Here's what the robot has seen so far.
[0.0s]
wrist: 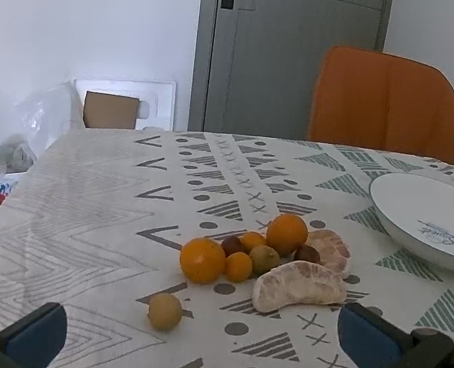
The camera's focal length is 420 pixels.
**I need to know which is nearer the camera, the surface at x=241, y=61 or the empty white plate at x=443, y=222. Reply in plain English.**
Going with the empty white plate at x=443, y=222.

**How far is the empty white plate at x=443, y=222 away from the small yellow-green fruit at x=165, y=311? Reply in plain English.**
approx 0.399 m

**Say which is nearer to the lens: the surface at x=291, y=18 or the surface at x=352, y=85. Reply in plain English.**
The surface at x=352, y=85, by the look of it.

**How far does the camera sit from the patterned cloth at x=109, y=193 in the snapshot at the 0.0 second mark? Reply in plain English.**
The depth is 0.464 m.

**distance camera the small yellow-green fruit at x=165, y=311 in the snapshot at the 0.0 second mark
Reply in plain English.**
Looks like 0.289 m.

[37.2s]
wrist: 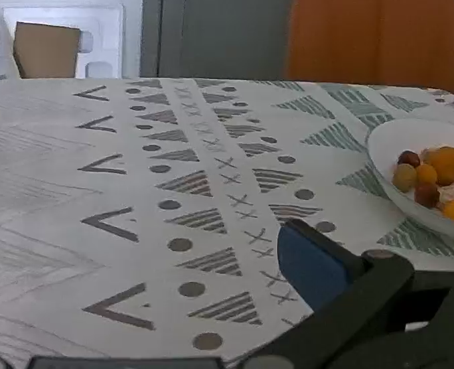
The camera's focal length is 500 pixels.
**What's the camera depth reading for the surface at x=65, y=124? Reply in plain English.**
Close to 0.511 m.

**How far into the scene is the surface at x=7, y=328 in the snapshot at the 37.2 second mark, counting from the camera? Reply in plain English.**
It's 0.279 m away.

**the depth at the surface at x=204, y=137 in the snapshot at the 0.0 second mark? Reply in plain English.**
About 0.665 m.

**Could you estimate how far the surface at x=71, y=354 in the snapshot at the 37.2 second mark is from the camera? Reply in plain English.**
Looks like 0.278 m.

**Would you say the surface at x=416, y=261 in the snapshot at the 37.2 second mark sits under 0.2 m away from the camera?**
no

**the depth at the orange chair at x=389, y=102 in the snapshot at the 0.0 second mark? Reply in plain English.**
It's roughly 0.987 m from the lens.

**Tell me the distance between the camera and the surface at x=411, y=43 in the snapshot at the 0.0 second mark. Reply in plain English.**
Around 1.617 m.

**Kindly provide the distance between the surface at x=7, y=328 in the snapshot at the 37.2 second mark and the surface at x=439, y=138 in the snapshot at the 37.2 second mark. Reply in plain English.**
Looks like 0.477 m.

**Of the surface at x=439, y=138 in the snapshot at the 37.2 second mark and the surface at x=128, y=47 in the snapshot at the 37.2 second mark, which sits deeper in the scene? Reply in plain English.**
The surface at x=128, y=47 in the snapshot at the 37.2 second mark is further.

